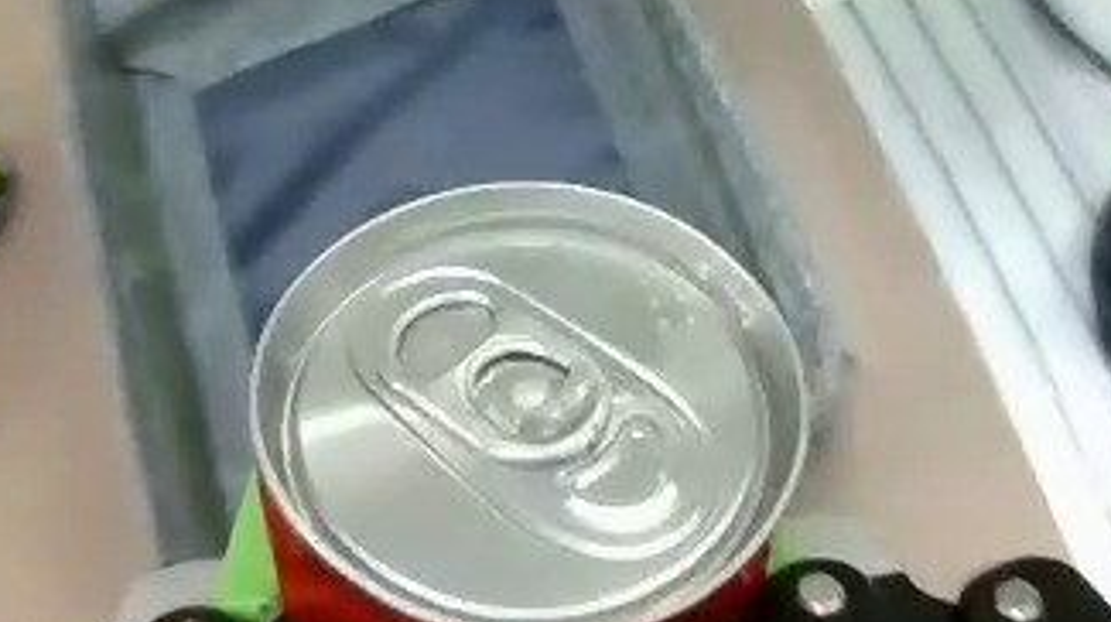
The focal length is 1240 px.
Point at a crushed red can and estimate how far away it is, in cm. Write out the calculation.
Location: (534, 415)
Endpoints: (254, 438), (744, 612)
Apparent span = sqrt((744 - 254)^2 + (612 - 438)^2) = 520 px
Actual span: about 4.8 cm
Distance = focal length * actual span / apparent span = 1240 * 4.8 / 520 = 11.4 cm
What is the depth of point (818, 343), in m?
0.350
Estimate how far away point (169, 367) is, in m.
0.436
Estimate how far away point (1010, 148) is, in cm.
58.8
